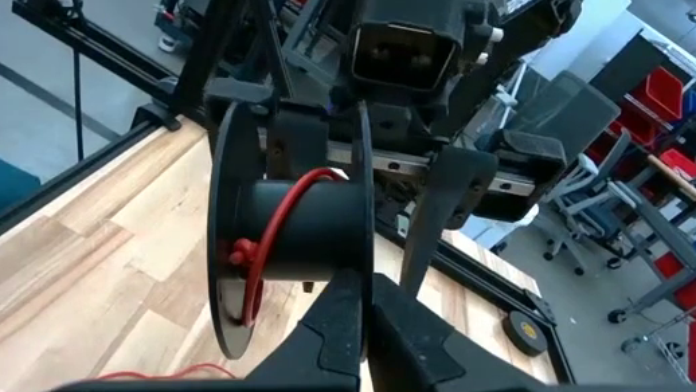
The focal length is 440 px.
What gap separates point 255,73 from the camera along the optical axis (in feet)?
8.346

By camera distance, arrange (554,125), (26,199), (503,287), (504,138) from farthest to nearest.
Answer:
(554,125) > (503,287) > (26,199) > (504,138)

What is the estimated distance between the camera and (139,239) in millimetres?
441

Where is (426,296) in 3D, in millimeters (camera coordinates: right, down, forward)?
(119, 153, 666)

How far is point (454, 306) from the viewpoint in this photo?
68.7 centimetres

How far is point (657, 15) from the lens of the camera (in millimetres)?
4380

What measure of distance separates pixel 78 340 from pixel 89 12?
251.6 centimetres

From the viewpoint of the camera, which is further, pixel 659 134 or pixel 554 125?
pixel 659 134

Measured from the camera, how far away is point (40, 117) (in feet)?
5.101

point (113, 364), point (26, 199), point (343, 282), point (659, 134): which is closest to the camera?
point (343, 282)

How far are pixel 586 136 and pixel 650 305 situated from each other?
1345 millimetres

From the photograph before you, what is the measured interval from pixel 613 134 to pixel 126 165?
3.991 m

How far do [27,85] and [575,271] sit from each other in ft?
12.268

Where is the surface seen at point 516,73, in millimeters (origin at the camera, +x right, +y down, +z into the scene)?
(1703, -1244, 4565)

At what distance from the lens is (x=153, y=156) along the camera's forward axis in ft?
1.821

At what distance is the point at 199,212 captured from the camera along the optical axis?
0.523 meters

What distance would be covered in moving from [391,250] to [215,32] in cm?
41.8

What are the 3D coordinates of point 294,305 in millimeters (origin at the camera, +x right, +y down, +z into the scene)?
(-62, 127, 497)

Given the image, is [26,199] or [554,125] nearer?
[26,199]

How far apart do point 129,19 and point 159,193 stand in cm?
243.8

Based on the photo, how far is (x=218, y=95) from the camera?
20.8 cm

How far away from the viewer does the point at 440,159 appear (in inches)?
8.07

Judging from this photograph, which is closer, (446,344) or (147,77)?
(446,344)
